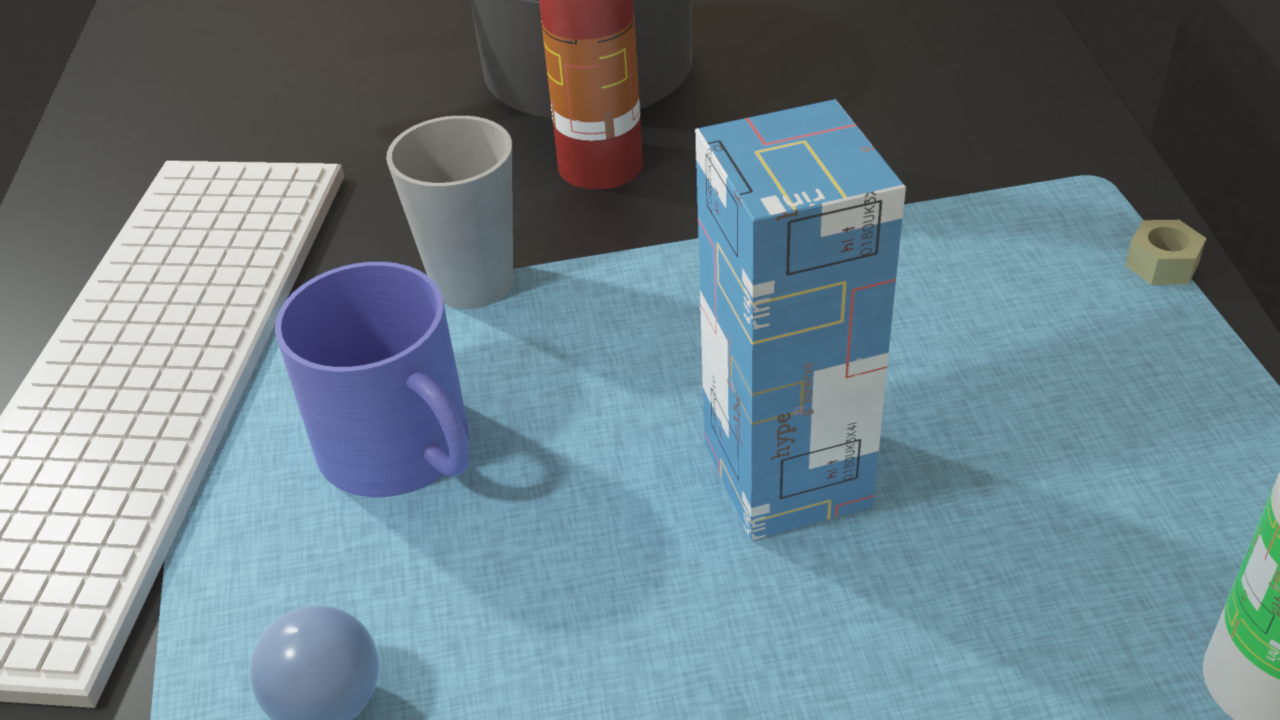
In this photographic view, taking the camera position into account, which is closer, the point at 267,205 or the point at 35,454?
the point at 35,454

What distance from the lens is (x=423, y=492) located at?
2.321 feet

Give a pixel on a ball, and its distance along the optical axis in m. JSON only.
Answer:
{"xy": [314, 665], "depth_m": 0.567}

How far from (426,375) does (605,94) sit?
277 millimetres

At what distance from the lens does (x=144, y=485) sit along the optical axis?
2.301ft

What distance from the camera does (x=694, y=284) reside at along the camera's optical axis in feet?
2.706

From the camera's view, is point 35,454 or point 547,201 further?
point 547,201

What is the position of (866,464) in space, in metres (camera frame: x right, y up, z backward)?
(0.113, -0.052, -0.657)

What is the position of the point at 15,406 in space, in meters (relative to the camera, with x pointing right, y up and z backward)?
(-0.360, -0.027, -0.757)

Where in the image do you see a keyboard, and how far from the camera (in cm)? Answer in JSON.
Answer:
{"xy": [138, 410], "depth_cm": 74.6}

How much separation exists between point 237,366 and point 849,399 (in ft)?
1.208

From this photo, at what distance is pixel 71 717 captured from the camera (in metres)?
0.617

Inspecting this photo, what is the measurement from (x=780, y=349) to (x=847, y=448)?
8.5 cm

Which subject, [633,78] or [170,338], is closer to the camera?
[170,338]

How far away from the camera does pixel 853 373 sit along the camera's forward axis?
2.004ft

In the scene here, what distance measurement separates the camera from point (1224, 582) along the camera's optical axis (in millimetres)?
637

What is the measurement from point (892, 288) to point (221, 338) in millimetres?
417

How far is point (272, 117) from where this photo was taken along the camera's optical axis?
1001 mm

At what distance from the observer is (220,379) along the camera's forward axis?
2.507ft
